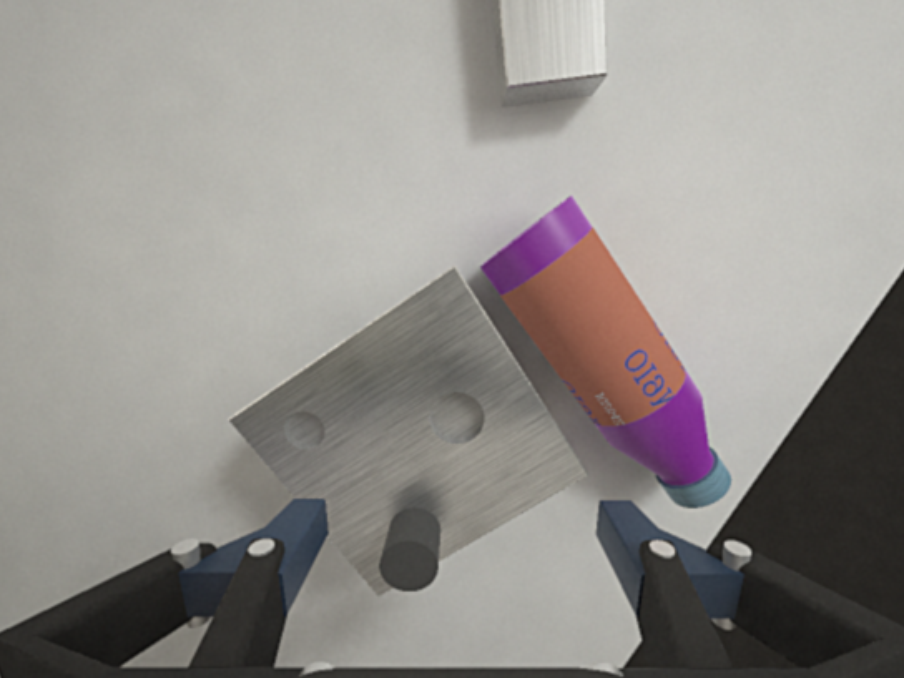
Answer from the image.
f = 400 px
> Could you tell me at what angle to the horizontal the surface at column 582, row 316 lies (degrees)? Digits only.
10
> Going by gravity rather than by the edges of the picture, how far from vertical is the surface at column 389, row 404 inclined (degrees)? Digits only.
90
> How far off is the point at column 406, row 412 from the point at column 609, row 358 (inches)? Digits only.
3
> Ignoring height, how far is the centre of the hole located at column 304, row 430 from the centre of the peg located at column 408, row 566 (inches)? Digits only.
2
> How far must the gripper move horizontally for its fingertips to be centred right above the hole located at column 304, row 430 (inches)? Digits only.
2
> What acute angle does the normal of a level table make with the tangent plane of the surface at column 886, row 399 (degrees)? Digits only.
0
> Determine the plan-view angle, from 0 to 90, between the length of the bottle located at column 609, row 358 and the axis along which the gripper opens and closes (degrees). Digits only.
52
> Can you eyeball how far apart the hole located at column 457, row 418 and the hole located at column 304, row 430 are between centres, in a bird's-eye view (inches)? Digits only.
2
